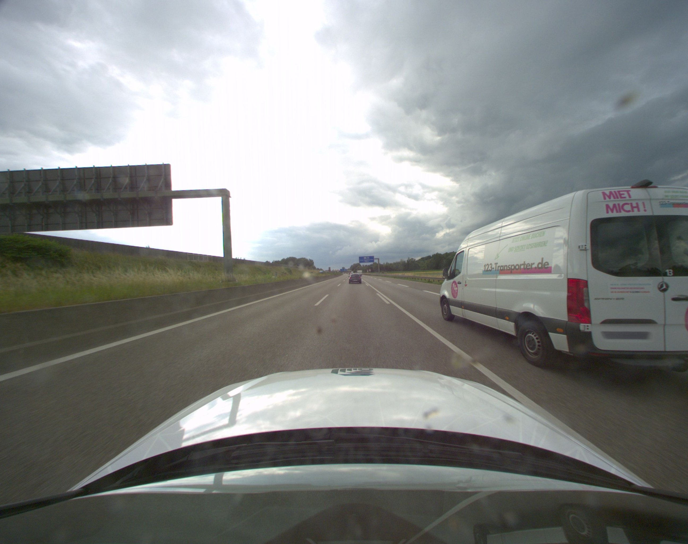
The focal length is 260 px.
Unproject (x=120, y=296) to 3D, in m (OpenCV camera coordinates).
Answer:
(-6.43, 0.72, 7.26)

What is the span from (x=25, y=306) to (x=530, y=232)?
977 cm

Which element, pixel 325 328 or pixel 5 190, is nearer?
pixel 325 328

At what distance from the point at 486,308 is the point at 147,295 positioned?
982 cm

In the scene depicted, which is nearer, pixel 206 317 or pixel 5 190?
pixel 206 317

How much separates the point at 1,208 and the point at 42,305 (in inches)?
846

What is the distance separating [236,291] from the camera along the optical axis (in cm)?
1365

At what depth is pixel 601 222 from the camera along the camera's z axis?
3078mm

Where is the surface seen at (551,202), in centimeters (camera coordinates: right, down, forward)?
(311, -103, 395)

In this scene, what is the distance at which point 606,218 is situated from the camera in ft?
9.94

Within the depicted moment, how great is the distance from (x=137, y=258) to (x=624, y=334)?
58.1 meters

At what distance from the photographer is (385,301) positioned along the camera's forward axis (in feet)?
43.5

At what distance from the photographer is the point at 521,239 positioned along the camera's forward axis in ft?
14.9

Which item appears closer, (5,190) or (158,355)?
(158,355)

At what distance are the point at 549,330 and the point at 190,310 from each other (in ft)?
34.9

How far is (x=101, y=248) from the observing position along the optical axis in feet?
129

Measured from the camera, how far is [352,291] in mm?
20967

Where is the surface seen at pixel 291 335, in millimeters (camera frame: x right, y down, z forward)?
(-1413, 1567, 6317)

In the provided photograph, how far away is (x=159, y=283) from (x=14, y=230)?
18400mm

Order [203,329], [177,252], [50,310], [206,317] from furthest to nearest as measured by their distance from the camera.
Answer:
[177,252] > [206,317] > [203,329] > [50,310]

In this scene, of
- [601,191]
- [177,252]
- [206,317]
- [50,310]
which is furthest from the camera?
[177,252]

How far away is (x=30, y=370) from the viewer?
431 centimetres

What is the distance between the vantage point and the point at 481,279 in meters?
5.79
